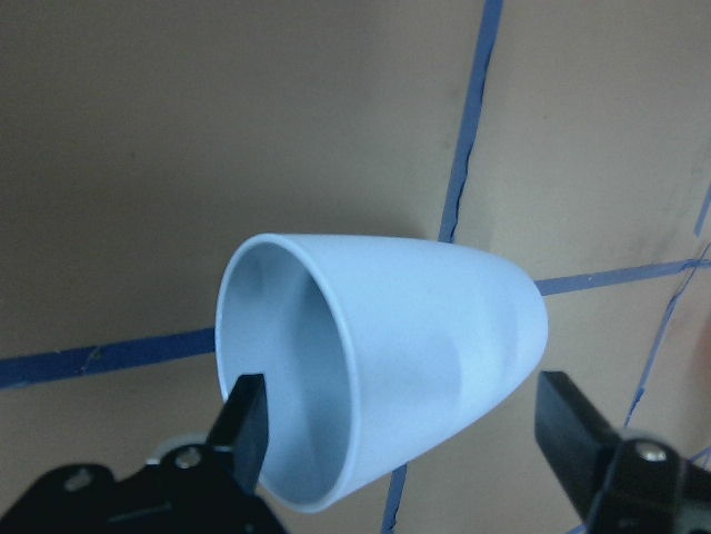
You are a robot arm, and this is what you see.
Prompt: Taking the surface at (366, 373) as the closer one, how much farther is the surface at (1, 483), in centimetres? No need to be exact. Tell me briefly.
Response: Depth difference is 4 centimeters.

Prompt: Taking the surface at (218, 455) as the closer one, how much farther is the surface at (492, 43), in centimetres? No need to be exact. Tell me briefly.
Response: Depth difference is 10 centimeters.

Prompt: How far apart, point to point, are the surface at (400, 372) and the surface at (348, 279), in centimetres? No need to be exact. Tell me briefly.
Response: Looks like 3 centimeters.

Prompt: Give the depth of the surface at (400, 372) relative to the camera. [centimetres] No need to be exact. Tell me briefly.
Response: Looks like 13 centimeters.

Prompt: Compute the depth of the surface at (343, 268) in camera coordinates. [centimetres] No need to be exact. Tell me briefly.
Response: Looks like 13 centimeters.

